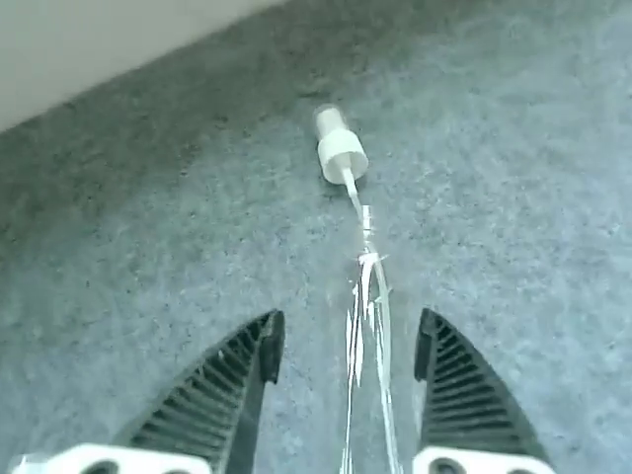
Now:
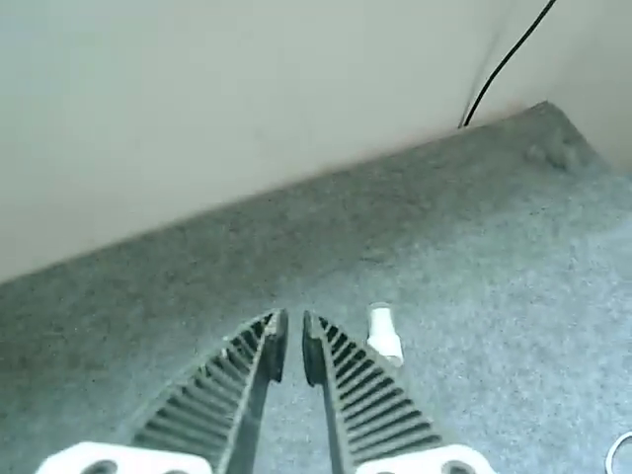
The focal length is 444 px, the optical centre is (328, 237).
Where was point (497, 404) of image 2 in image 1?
[501, 227]
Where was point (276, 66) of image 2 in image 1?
out of view
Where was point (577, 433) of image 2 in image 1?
[616, 242]
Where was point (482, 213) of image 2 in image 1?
[452, 20]
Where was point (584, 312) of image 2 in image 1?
[600, 103]
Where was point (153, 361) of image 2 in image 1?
[40, 258]
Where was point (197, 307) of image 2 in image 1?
[95, 187]
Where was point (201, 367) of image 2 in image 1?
on the gripper
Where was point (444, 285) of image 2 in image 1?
[414, 106]
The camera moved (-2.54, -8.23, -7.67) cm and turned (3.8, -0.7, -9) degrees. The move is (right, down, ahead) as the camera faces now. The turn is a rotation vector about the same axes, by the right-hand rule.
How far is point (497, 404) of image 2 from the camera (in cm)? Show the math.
Match in image 1: (501, 227)
Lens distortion: small
Corrected for the turn = (501, 227) rotated by (-3.8, 0.7, 9) degrees = (505, 284)
Disparity in y = 284 - 404 = -120 px
Pixels from centre = 284 - 237 = 47 px
Depth = (focal length * move down - pixels from centre * move ahead) / disparity = (444 * (-8.23) - 47 * (-7.67)) / (-120) = (-3654.12 - (-360.49)) / (-120) = -3293.63 / (-120) = 27.4 cm
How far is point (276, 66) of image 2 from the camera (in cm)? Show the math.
Match in image 1: out of view, so can't triangulate
Estimated depth ~ 31.7 cm
